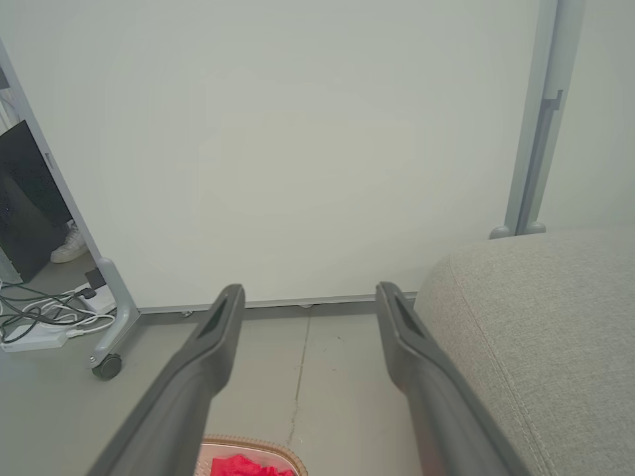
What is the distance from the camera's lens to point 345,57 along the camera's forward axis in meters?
0.596

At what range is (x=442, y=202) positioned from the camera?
71.0cm

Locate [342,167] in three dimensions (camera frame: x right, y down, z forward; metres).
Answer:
(0.052, -0.143, 0.682)

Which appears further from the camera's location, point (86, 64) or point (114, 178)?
point (114, 178)

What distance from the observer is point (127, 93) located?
0.630 meters

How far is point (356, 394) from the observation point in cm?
65.1

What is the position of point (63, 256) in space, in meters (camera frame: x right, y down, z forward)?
(-1.148, 0.084, 1.407)

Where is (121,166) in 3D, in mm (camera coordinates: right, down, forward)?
(-422, -153, 693)

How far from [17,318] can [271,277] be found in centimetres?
92.4

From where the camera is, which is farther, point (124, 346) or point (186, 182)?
point (124, 346)

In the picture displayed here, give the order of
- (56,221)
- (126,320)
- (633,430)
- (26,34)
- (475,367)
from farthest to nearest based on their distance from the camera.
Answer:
(56,221) → (126,320) → (26,34) → (475,367) → (633,430)

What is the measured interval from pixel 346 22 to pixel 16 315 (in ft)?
4.269

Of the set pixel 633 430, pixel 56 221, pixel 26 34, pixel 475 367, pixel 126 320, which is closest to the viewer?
pixel 633 430

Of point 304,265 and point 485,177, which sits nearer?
point 485,177

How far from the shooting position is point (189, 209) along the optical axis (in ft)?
2.406

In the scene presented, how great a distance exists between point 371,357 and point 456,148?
483mm

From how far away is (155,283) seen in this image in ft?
2.733

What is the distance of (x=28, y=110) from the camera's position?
0.643 metres

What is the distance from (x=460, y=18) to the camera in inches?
22.27

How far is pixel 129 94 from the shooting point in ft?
2.065

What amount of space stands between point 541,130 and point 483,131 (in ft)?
0.362

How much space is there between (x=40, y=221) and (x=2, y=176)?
226 millimetres
